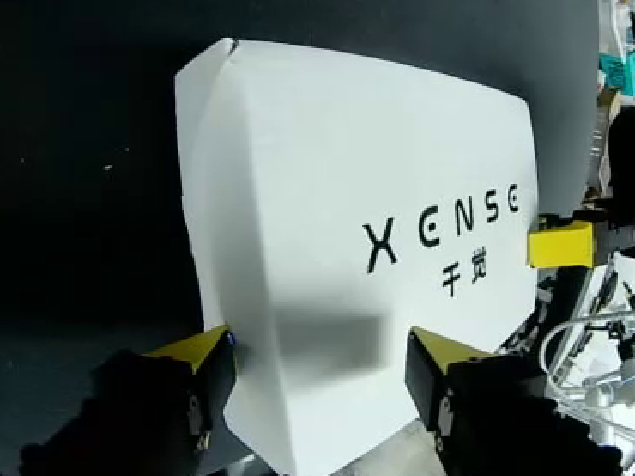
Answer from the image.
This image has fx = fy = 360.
| the spot at (x=297, y=401) vs the spot at (x=570, y=397) farther | The spot at (x=570, y=397) |
| depth at the box seen at (x=338, y=210) | 11.5 centimetres |
| the spot at (x=349, y=323) z distance from camera | 12.4 centimetres |
| the spot at (x=330, y=311)/the spot at (x=584, y=47) closer to camera | The spot at (x=330, y=311) |
| the spot at (x=332, y=452) observed depth | 12.6 centimetres |
